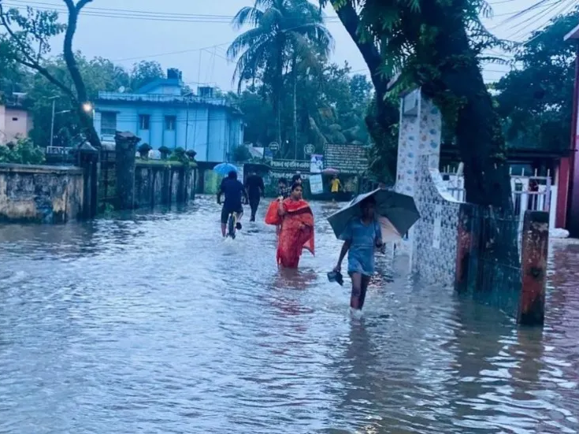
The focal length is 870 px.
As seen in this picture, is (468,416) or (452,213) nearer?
(468,416)

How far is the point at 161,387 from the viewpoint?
7.34 metres

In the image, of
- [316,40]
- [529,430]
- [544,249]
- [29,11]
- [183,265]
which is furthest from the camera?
[316,40]

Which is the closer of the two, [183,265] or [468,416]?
[468,416]

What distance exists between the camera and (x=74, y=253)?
57.2ft

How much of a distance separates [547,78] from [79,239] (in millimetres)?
22721

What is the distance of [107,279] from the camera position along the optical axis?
1388 centimetres

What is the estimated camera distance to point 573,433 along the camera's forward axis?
645cm

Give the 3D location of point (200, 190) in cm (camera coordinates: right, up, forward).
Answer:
(-594, 179, 5790)

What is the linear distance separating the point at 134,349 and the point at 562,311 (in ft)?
21.3

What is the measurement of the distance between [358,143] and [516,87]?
20.6 meters

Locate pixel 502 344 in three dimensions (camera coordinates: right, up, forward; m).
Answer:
(2.35, -1.41, 9.66)

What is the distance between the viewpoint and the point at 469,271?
1285 cm

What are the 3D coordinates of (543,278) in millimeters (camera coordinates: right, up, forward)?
(3006, -728, 10383)

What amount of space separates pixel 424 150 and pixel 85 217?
48.3 ft

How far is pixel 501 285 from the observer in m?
11.5

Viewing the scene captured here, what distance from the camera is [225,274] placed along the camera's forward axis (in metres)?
15.0

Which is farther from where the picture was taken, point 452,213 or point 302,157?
point 302,157

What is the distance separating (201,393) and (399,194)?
4985 millimetres

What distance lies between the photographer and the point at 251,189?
27.7 metres

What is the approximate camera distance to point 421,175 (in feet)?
51.4

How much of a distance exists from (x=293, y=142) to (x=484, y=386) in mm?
51575

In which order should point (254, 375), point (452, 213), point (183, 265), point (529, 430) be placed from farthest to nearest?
point (183, 265) → point (452, 213) → point (254, 375) → point (529, 430)
